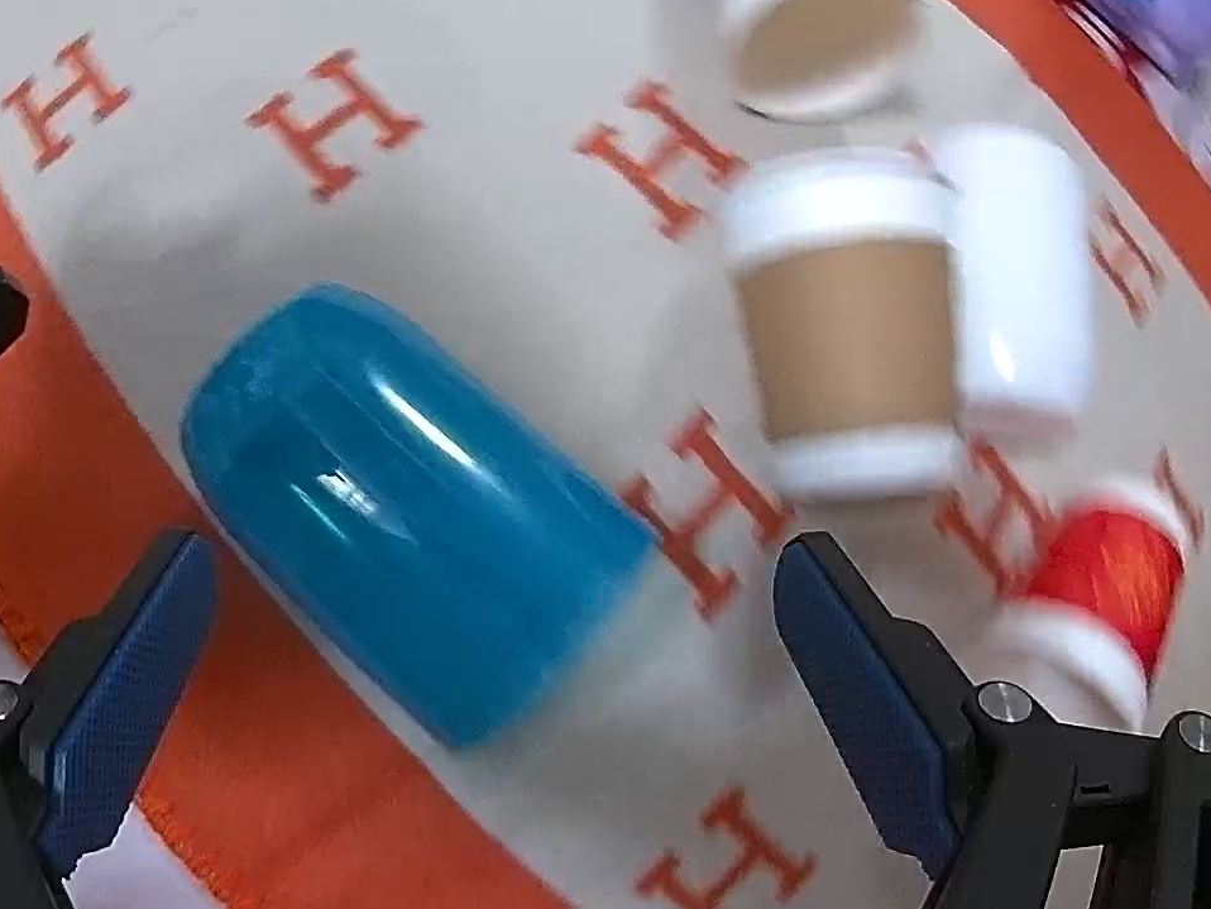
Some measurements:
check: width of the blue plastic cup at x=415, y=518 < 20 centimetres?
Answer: Yep
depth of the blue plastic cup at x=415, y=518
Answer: 16.5 centimetres
